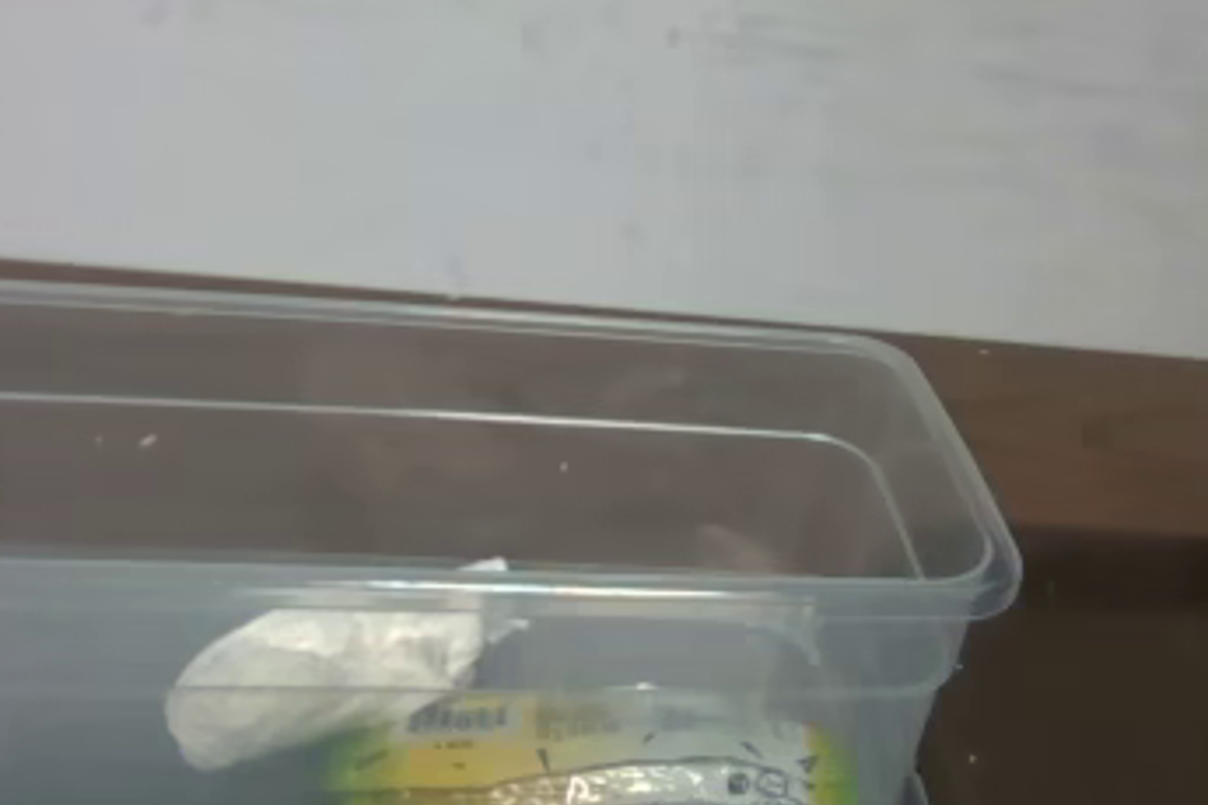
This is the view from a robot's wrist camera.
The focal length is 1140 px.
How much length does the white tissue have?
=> 0.077 meters
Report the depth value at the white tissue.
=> 0.244 meters
